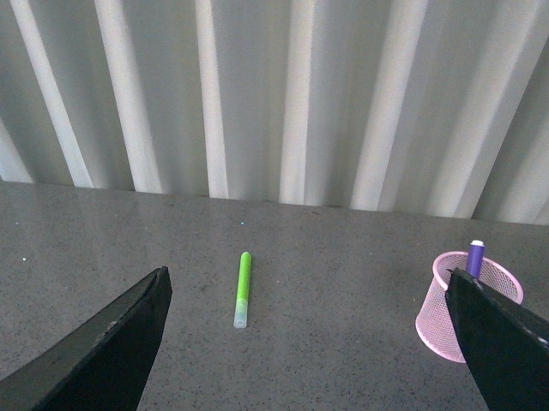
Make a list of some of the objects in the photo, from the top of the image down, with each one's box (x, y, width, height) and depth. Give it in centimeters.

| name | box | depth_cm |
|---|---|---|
| purple marker | [466, 240, 19, 38] | 39.1 |
| green marker | [233, 252, 18, 76] | 43.5 |

